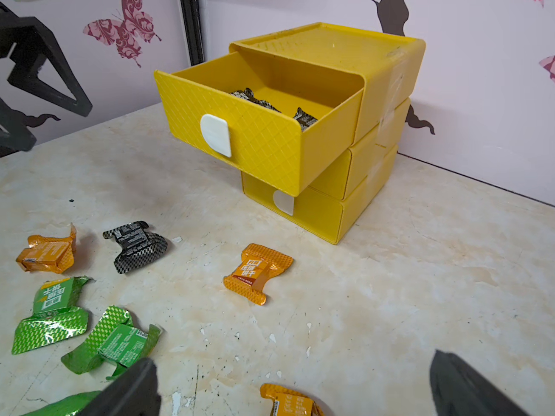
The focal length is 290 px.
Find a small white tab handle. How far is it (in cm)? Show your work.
Position in the image: (214, 125)
Opposite edges: (213, 115), (217, 152)
Apparent span = sqrt((217 - 213)**2 + (152 - 115)**2) = 37 px
True span ~ 3.3 cm
Depth = focal length * true span / apparent span = 290 * 3.3 / 37 = 25.9 cm
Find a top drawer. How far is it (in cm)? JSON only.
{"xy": [256, 137], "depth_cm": 24.7}
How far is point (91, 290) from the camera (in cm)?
35.0
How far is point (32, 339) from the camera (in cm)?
29.8
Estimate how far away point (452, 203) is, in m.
0.51
